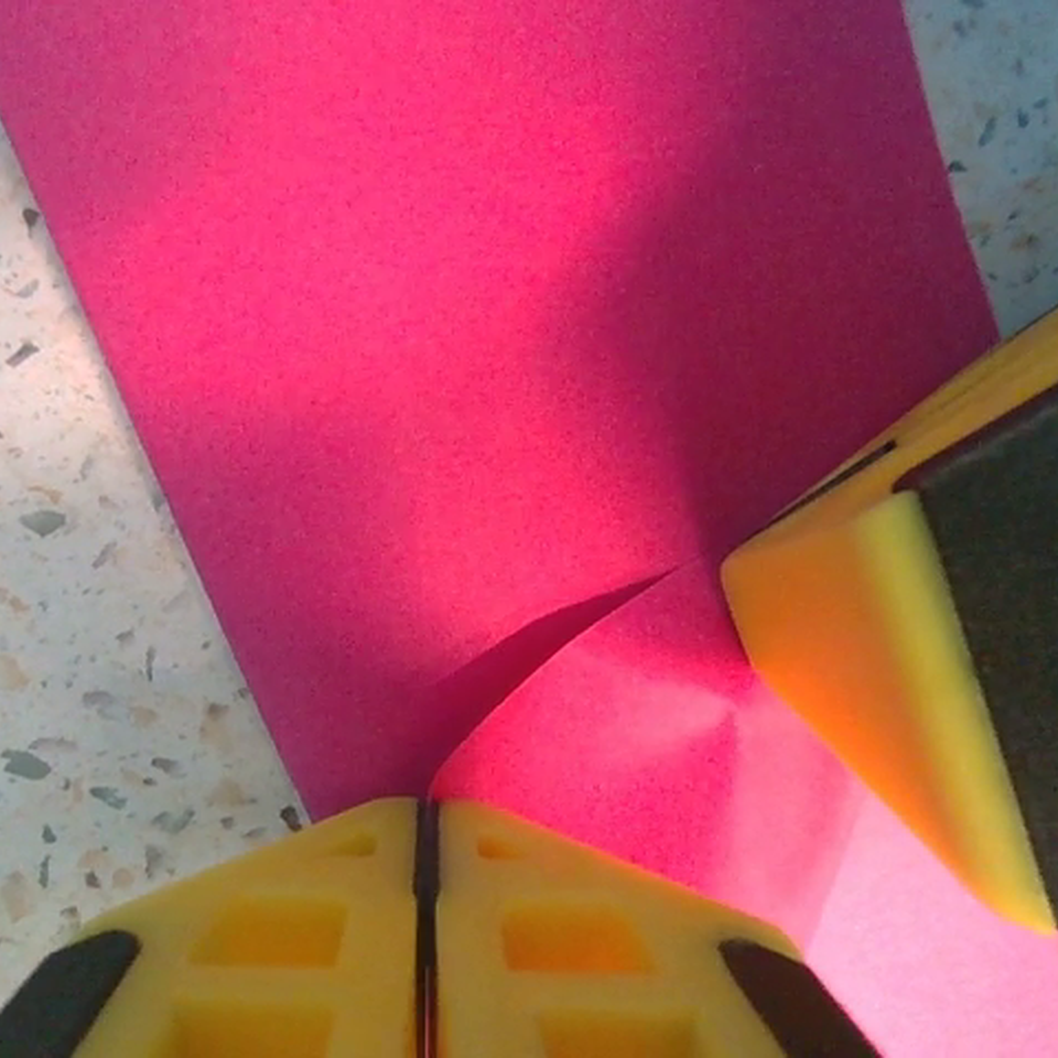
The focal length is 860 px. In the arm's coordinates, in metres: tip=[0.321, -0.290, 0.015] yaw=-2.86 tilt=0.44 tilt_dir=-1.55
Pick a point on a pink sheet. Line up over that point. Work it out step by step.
Pink sheet: at (488, 303)
Spot straight below the gripper: (424, 831)
Offset right in the picture ≈ 0.007 m
Offset up in the picture ≈ 0.058 m
Picture right, in the arm's axes = (cos(yaw), sin(yaw)) = (cos(-2.86), sin(-2.86)) = (-0.961, -0.278)
Picture up, in the arm's axes = (-sin(yaw), cos(yaw)) = (0.278, -0.961)
Move = offset right * picture right + offset up * picture up = 0.007 * (-0.961, -0.278) + 0.058 * (0.278, -0.961) = (0.009, -0.058) m
Target = tip + move = (0.321, -0.290) + (0.009, -0.058) = (0.330, -0.348) m
Distance to move = sqrt(0.009^2 + (-0.058)^2) = 0.059 m
Lined up before the move (within 0.02 m)? 0.059 >= 0.02, so no
